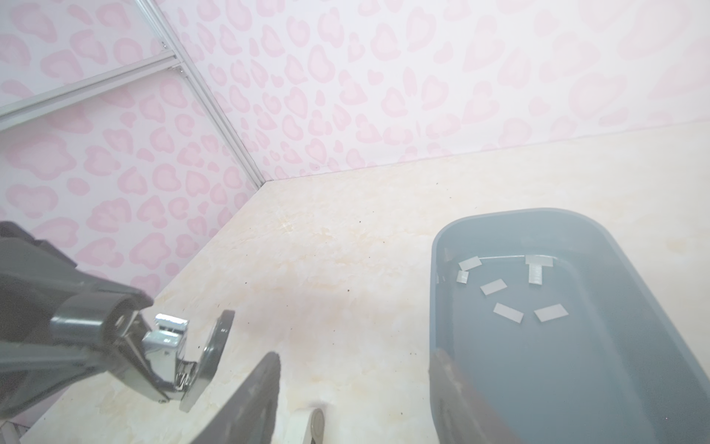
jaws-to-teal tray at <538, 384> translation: right 17.1 centimetres / down 13.7 centimetres / forward 7.6 centimetres
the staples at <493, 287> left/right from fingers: right 17.2 centimetres
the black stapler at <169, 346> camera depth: 13.3 centimetres
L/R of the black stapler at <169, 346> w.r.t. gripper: left
